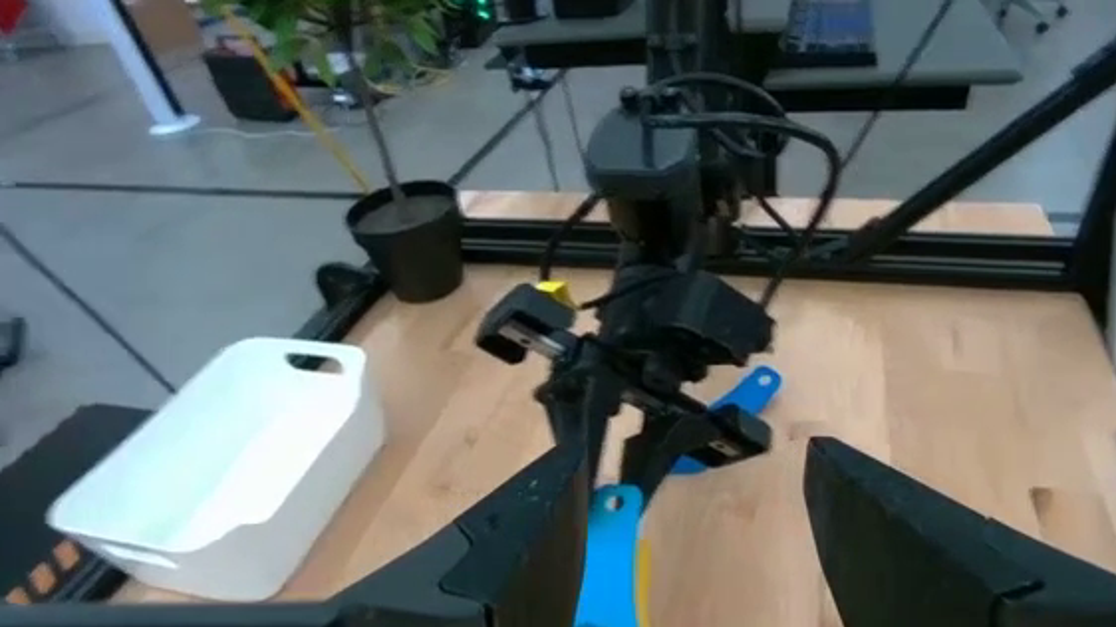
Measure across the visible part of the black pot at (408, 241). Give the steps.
Physical size ≈ 9.9 cm
Opposite edges: (368, 254), (462, 230)
Size in pixels = √((462 − 368)² + (254 − 230)²) = 97 px
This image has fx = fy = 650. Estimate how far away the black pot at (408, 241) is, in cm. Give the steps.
Distance = focal length × physical size ÷ size in pixels = 650 × 9.9 ÷ 97 = 66.3 cm
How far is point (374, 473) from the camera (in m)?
0.524
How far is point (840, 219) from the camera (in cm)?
75.6
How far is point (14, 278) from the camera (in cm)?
274.7
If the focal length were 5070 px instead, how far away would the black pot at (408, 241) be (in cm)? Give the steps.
Distance = focal length × physical size ÷ size in pixels = 5070 × 9.9 ÷ 97 = 517.5 cm
